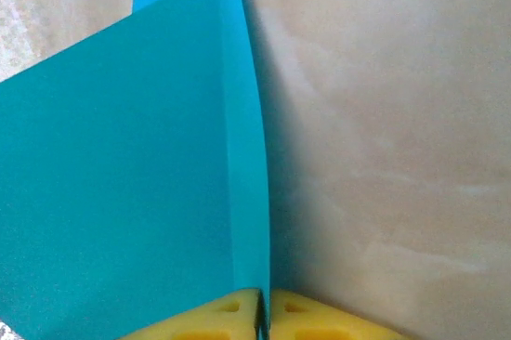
the paper @ 115,176 left or right of hand: left
remaining TCP advance to the paper @ 115,176: 1.4 centimeters
